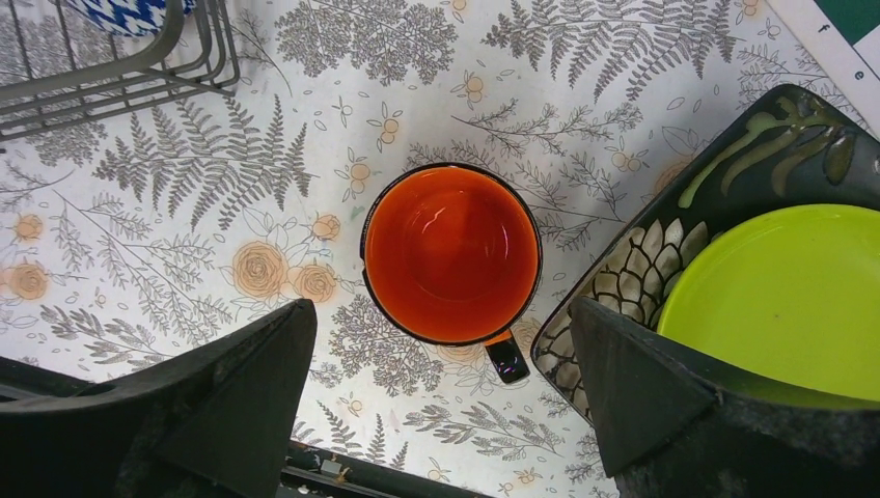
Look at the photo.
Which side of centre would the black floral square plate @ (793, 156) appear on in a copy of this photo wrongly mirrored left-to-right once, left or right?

left

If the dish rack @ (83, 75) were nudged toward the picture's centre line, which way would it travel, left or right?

right

